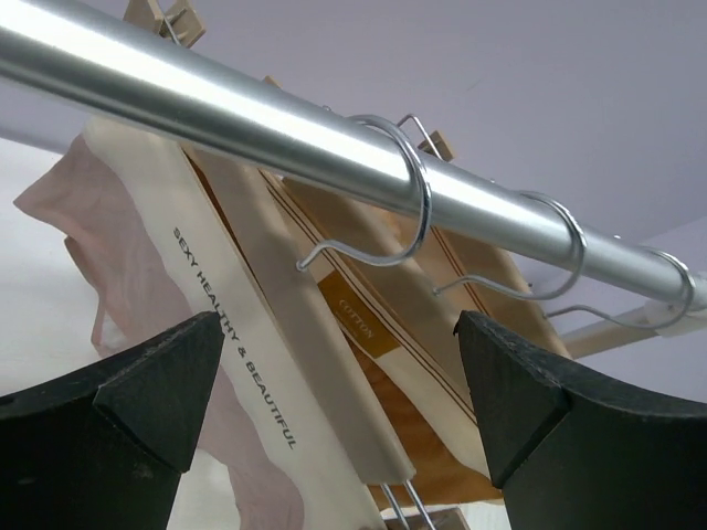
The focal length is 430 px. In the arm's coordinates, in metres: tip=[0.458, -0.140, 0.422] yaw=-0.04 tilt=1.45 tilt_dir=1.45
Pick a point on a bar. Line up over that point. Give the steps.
Bar: pixel (67, 50)
Spot straight below the gripper: (244, 384)
Gap right in the image ≈ -0.089 m
Gap up in the image ≈ 0.012 m
Image right, in the arm's axes = (cos(yaw), sin(yaw)) = (cos(-0.04), sin(-0.04)) = (0.999, -0.040)
Image up, in the arm's axes = (-sin(yaw), cos(yaw)) = (0.040, 0.999)
Move = gap right · image right + gap up · image up = -0.089 · (0.999, -0.040) + 0.012 · (0.040, 0.999) = (-0.088, 0.016) m
Goal = tip + move = (0.458, -0.140) + (-0.088, 0.016) = (0.370, -0.124) m
Distance to move = √((-0.088)² + 0.016²) = 0.089 m
Lined up already (within 0.02 m)? 0.089 ≥ 0.02, so no
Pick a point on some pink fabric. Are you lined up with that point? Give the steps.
Pink fabric: pixel (80, 198)
Spot straight below the gripper: (244, 384)
Gap right in the image ≈ -0.106 m
Gap up in the image ≈ 0.127 m
Image right, in the arm's axes = (cos(yaw), sin(yaw)) = (cos(-0.04), sin(-0.04)) = (0.999, -0.040)
Image up, in the arm's axes = (-sin(yaw), cos(yaw)) = (0.040, 0.999)
Move = gap right · image right + gap up · image up = -0.106 · (0.999, -0.040) + 0.127 · (0.040, 0.999) = (-0.101, 0.131) m
Goal = tip + move = (0.458, -0.140) + (-0.101, 0.131) = (0.357, -0.009) m
Distance to move = √((-0.101)² + 0.131²) = 0.165 m
Lined up (within 0.02 m)? 0.165 ≥ 0.02, so no
